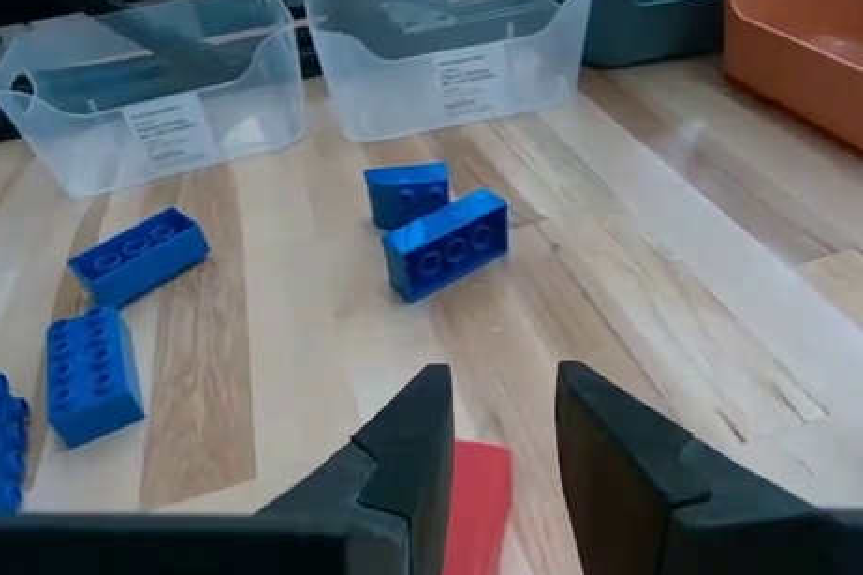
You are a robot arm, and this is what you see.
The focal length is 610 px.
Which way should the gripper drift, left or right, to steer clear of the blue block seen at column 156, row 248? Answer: right
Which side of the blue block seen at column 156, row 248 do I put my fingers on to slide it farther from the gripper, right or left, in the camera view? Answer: right
